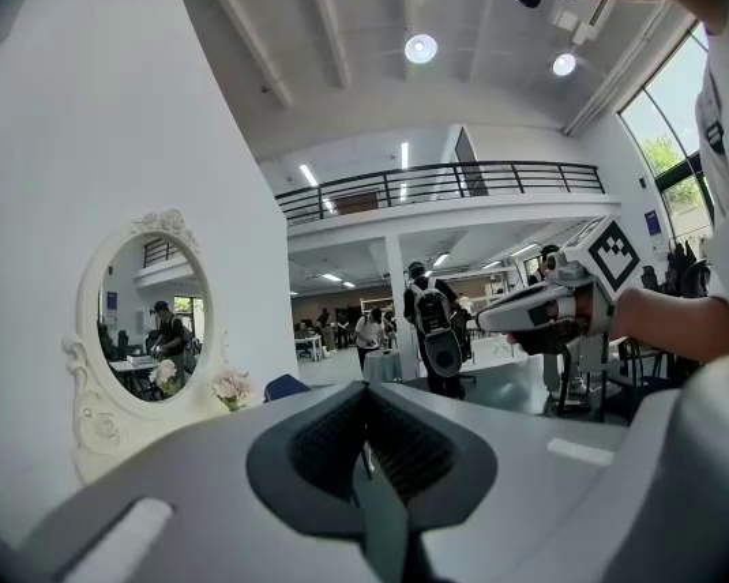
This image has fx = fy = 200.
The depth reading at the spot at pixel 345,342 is 6.114 meters.
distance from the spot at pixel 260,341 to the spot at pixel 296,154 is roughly 4.541 meters
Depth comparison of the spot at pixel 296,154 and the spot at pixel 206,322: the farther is the spot at pixel 296,154.
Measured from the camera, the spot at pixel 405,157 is 4.322 meters away.
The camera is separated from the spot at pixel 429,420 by 0.068 meters.
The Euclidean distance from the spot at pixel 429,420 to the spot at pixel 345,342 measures 6.260 meters.
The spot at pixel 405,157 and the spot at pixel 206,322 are 5.168 meters apart.
